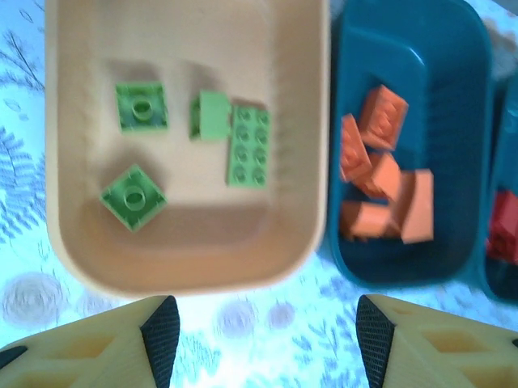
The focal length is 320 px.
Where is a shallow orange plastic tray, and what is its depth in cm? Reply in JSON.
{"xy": [186, 279], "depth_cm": 19.9}
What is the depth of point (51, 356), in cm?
6.0
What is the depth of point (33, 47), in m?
0.205
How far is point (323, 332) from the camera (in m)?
0.298
